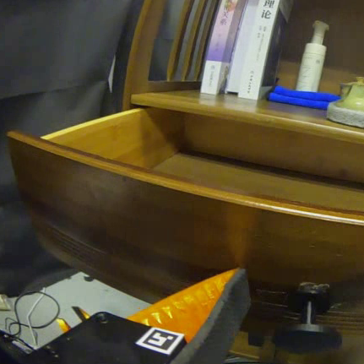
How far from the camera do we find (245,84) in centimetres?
42.4

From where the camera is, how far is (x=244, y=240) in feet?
0.428

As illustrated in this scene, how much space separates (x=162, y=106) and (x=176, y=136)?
0.136 metres

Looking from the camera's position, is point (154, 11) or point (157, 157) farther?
point (157, 157)

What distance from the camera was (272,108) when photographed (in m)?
0.340

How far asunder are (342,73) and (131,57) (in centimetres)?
45.6

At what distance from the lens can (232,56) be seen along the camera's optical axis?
17.24 inches

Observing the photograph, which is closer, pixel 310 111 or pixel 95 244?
pixel 95 244

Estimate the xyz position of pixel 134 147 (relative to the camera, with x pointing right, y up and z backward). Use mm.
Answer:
(-65, 49, -364)

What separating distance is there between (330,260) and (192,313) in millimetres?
72

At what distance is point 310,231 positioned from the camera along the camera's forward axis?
0.113 metres

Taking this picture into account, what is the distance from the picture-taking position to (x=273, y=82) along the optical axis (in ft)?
1.683

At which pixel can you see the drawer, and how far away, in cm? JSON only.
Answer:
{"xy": [299, 230], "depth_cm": 11.5}

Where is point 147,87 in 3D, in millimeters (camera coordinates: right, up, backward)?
(-61, 151, -390)

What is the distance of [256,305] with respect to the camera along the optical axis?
0.147 meters

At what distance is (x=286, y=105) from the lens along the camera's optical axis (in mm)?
399

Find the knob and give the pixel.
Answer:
(307, 323)

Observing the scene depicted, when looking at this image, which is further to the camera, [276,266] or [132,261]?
[132,261]

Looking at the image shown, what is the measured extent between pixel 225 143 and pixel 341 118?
0.737 ft
